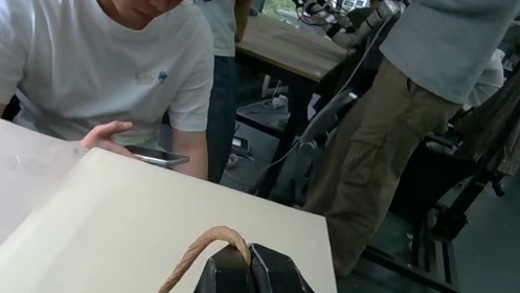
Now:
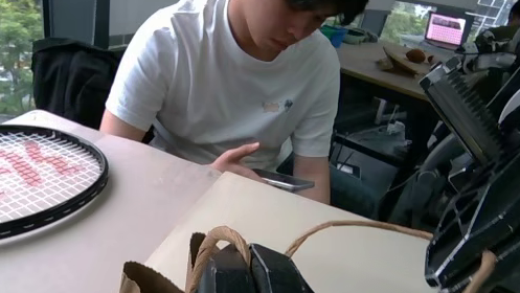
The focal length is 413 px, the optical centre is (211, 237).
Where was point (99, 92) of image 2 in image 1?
out of view
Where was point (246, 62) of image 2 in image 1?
[114, 29]
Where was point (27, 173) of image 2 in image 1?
out of view
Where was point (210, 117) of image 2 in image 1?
[79, 89]
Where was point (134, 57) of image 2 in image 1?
out of view
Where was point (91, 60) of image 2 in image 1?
out of view
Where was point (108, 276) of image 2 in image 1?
out of view
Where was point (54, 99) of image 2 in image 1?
out of view
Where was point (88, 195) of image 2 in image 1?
out of view
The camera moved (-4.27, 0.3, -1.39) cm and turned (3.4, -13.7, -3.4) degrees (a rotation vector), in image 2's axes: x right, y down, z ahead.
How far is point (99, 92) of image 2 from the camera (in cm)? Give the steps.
In image 1: out of view, so can't triangulate
Depth ≈ 86.8 cm
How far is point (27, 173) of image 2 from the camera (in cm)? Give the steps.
In image 1: out of view, so can't triangulate
Depth ≈ 55.1 cm
